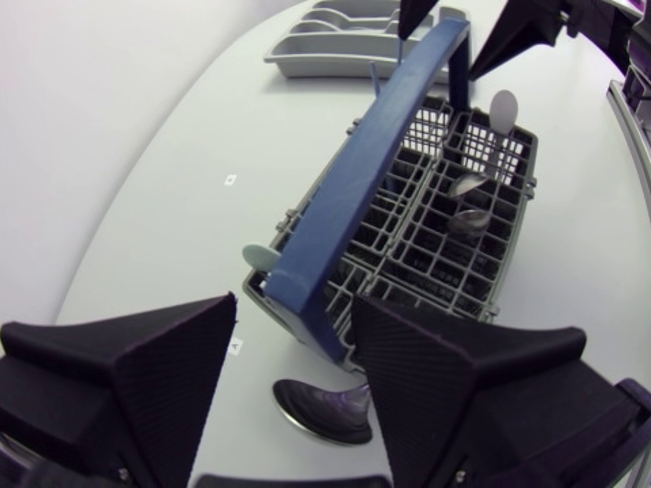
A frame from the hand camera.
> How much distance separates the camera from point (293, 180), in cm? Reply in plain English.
Relative to the camera, point (293, 180) sits at a depth of 38.9 centimetres.
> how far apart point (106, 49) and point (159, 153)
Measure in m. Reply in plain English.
Between point (106, 49) and point (159, 153), the distance is 0.247 metres.
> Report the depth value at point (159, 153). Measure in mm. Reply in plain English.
The camera is separated from point (159, 153) by 502 millimetres.
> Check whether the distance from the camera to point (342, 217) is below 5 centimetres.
Nope
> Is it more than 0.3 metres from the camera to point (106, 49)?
Yep
